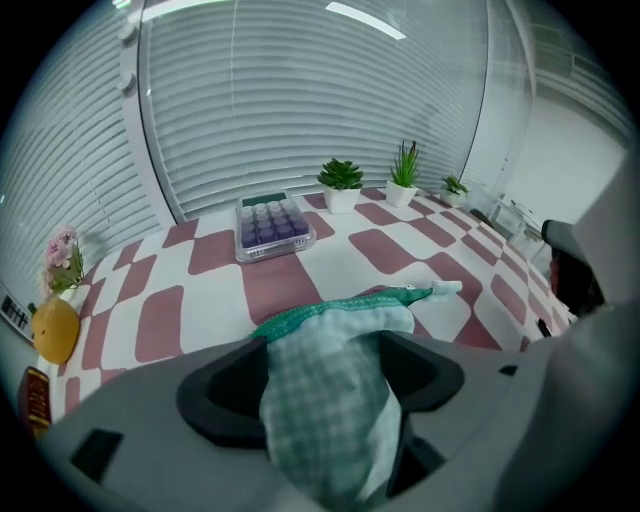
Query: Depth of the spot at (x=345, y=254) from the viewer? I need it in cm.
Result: 17.3cm.
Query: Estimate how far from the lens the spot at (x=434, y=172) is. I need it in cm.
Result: 46.2cm.
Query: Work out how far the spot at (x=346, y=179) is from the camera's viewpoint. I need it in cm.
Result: 21.2cm.
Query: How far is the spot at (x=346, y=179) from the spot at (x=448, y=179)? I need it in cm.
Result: 34.4cm.
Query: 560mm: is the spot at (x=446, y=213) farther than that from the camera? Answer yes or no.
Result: No.
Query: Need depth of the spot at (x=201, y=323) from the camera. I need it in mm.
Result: 102mm.
